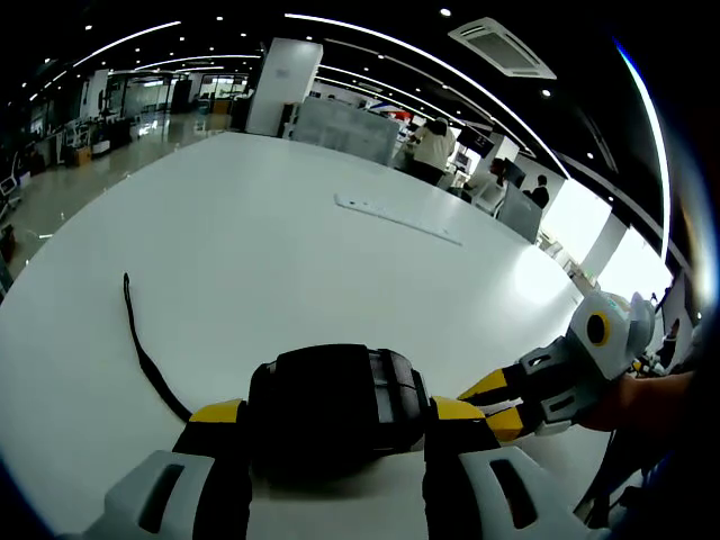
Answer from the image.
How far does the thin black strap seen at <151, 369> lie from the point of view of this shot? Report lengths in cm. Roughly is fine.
Roughly 12 centimetres

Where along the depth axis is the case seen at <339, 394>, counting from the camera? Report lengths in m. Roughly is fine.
Roughly 0.08 metres

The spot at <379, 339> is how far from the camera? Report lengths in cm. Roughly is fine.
Roughly 21 centimetres

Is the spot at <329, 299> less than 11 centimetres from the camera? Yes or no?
No

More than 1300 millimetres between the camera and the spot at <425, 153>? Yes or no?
Yes

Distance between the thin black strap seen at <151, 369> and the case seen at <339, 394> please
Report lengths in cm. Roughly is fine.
Roughly 14 centimetres

